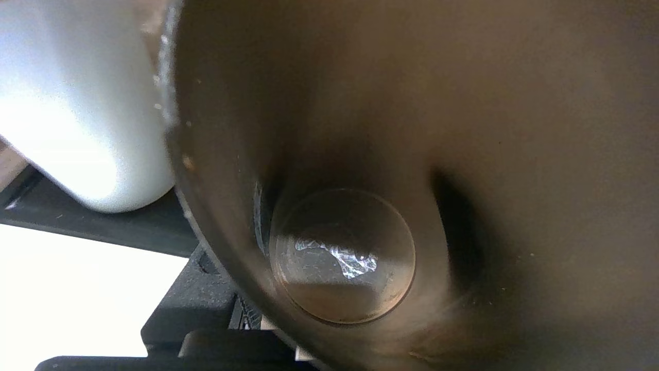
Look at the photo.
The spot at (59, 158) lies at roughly 139 mm from the camera.
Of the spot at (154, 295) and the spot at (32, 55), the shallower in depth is the spot at (32, 55).
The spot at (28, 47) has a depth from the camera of 102 mm.
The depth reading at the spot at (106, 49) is 120 mm.
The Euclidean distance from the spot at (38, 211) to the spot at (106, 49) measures 113 mm.
